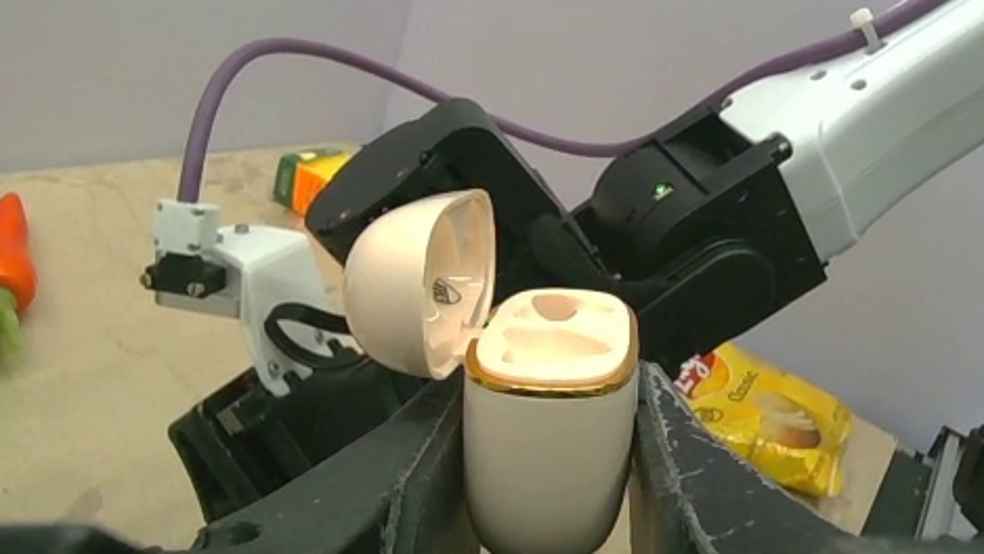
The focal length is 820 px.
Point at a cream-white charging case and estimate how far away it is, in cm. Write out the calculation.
Pixel: (550, 361)
Endpoints: (417, 201), (614, 519)
Size in pixels = √((614 - 417)² + (519 - 201)²) = 374 px
True size ≈ 4.8 cm
Distance from the camera = focal length · true size / size in pixels = 820 · 4.8 / 374 = 10.5 cm
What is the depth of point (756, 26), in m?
0.79
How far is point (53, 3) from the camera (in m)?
0.64
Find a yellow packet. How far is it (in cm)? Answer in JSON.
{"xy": [783, 424], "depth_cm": 63.5}
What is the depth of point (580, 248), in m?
0.28
